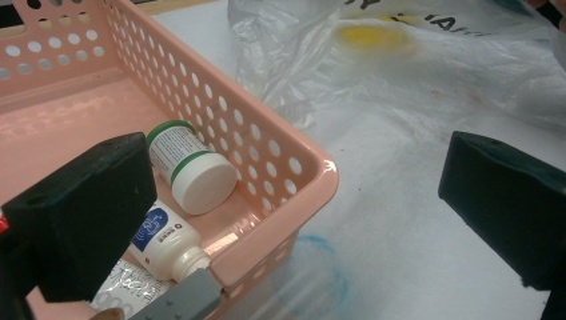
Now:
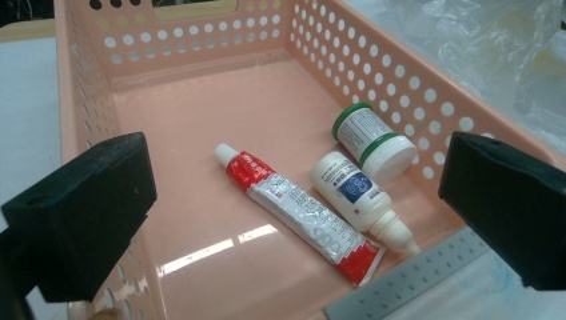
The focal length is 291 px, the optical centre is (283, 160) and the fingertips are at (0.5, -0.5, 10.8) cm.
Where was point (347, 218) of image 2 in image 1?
[146, 267]
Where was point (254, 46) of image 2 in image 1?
[73, 69]
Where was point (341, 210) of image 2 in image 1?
[138, 259]
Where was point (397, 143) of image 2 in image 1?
[200, 163]
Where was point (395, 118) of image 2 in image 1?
[210, 132]
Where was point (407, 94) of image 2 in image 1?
[209, 105]
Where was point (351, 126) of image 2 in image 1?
[156, 150]
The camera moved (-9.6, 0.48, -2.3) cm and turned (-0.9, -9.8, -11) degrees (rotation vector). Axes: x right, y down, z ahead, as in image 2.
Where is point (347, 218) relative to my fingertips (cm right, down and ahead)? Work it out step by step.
Same point in image 1: (146, 267)
Lens distortion: small
Corrected for the turn = (146, 267) rotated by (0.9, 9.8, 11) degrees = (187, 233)
Disparity in x = 187 - 347 = -160 px
Pixels from centre = 187 - 283 = -96 px
Depth = (focal length * move right - pixels from centre * move ahead) / disparity = (291 * (-9.6) - (-96) * (-2.3)) / (-160) = (-2793.6 - 220.8) / (-160) = -3014.4 / (-160) = 18.8 cm
Right of the camera = (x - centre x) * depth / focal length = (347 - 283) * 18.8 / 291 = 4.1 cm
Down from the camera = (y - centre y) * depth / focal length = (218 - 160) * 18.8 / 291 = 3.7 cm
Offset = (right, down, depth) - fingertips = (4.1, 3.7, 18.8) - (0.5, -0.5, 10.8) = (3.6, 4.2, 8.0) cm
Between the fingers? no
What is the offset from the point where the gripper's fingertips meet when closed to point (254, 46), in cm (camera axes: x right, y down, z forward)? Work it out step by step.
Same point in image 1: (73, 69)
Lens distortion: small
Corrected for the turn = (73, 69) rotated by (0.9, 9.8, 11) degrees = (159, 42)
Disparity in x = 159 - 254 = -95 px
Pixels from centre = 159 - 283 = -124 px
Depth = (focal length * move right - pixels from centre * move ahead) / disparity = (291 * (-9.6) - (-124) * (-2.3)) / (-95) = (-2793.6 - 285.2) / (-95) = -3078.8 / (-95) = 32.4 cm
Right of the camera = (x - centre x) * depth / focal length = (254 - 283) * 32.4 / 291 = -3.2 cm
Down from the camera = (y - centre y) * depth / focal length = (46 - 160) * 32.4 / 291 = -12.7 cm
Offset = (right, down, depth) - fingertips = (-3.2, -12.7, 32.4) - (0.5, -0.5, 10.8) = (-3.7, -12.2, 21.6) cm
Between the fingers? no
